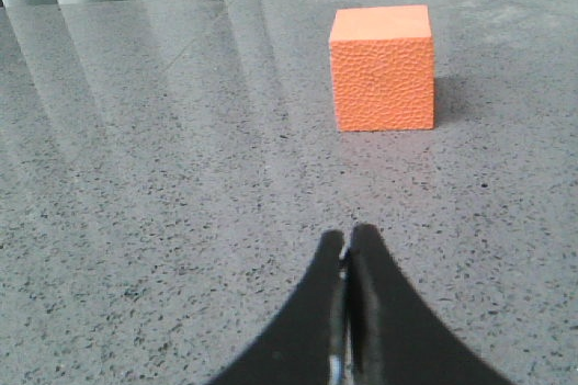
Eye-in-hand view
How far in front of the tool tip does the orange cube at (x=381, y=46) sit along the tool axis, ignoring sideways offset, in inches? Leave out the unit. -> 7.9
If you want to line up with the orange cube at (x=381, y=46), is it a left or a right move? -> right
